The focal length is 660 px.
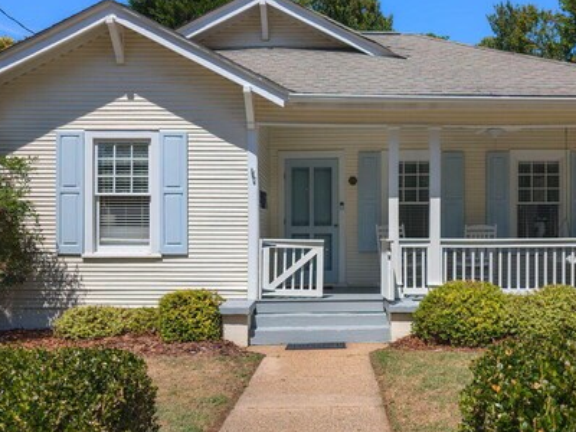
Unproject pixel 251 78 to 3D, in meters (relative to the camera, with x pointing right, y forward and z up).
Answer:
(-0.52, 9.58, 1.98)

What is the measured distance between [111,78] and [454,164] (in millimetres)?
6124

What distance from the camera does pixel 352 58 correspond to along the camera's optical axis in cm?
1219

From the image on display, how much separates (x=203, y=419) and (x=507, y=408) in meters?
3.96

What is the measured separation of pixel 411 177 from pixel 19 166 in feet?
21.5

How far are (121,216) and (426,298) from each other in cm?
481

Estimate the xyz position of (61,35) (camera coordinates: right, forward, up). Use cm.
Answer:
(-323, 974, 258)

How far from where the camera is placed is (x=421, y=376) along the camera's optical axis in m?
7.01

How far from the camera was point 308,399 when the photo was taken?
649cm

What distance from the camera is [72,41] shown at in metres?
9.98

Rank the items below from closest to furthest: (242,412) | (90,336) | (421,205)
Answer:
(242,412) → (90,336) → (421,205)

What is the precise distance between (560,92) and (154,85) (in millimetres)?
6134

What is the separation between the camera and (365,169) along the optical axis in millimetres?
12078

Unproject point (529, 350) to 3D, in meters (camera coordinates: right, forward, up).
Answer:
(1.14, 3.01, -0.63)

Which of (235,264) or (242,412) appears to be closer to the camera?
(242,412)

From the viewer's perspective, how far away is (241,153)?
10.2 meters

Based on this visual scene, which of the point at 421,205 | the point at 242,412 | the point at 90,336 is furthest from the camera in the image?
the point at 421,205

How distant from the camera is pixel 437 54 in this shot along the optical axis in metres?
12.8

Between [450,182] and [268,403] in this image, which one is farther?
[450,182]

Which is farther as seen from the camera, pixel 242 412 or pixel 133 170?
pixel 133 170

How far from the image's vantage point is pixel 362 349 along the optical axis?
8990 millimetres

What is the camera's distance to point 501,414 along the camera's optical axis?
2.32 m

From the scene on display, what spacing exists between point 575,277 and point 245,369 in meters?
6.34
